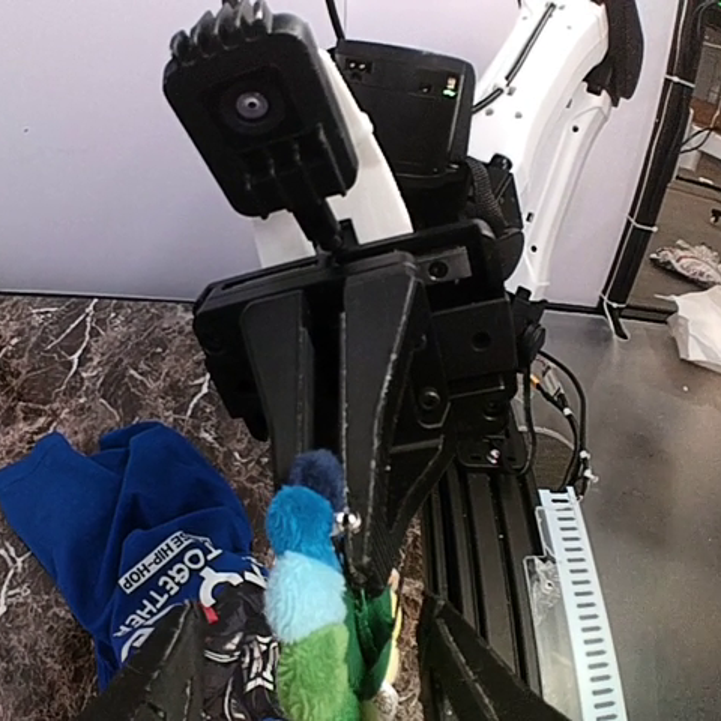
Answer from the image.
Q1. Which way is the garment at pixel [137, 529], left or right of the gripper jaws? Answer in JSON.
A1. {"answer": "left"}

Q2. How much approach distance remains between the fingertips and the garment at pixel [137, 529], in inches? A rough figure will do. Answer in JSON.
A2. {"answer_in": 8}

